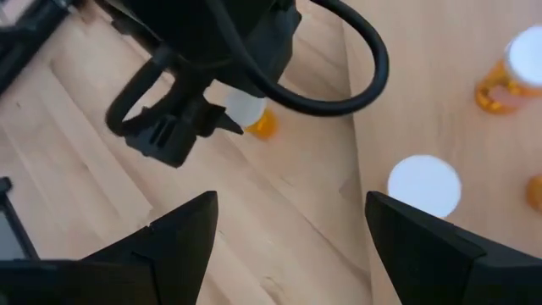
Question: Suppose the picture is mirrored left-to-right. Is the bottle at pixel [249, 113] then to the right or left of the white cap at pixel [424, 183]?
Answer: right

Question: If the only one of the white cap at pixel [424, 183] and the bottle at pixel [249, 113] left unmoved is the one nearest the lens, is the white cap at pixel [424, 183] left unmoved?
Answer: yes

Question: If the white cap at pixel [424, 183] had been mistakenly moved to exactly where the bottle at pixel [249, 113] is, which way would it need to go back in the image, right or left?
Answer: right

